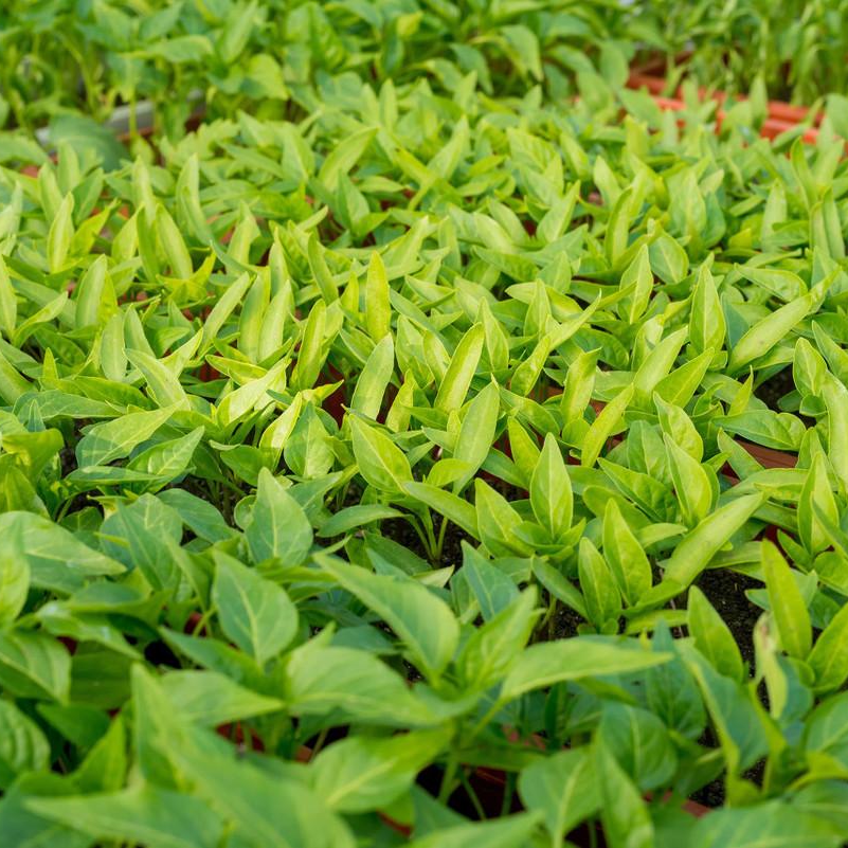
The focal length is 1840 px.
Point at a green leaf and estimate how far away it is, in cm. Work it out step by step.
Pixel: (575, 663)
Edges: (505, 678), (667, 654)
Size in the image = sqrt((667 - 505)**2 + (678 - 654)**2) = 164 px
Actual size ~ 4.9 cm
Depth = focal length * actual size / size in the image = 1840 * 4.9 / 164 = 55.0 cm
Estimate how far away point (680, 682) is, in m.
0.581
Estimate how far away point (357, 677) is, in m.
0.554
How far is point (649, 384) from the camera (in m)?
0.711
